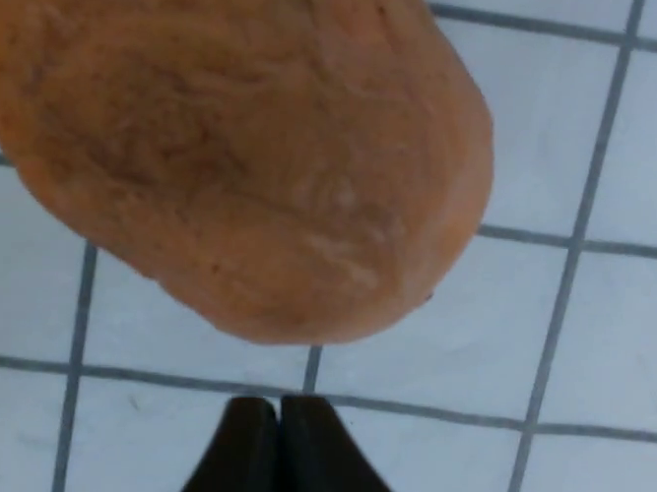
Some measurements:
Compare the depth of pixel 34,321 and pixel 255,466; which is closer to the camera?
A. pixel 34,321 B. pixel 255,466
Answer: B. pixel 255,466
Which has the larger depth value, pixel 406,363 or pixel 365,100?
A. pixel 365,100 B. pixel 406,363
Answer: B. pixel 406,363
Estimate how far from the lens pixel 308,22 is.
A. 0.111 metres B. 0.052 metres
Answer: A. 0.111 metres
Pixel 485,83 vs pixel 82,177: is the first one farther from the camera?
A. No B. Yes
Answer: B. Yes
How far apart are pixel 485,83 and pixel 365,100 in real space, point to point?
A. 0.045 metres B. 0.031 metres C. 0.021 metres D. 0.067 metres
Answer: D. 0.067 metres
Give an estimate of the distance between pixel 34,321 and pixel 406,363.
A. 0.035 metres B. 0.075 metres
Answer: B. 0.075 metres
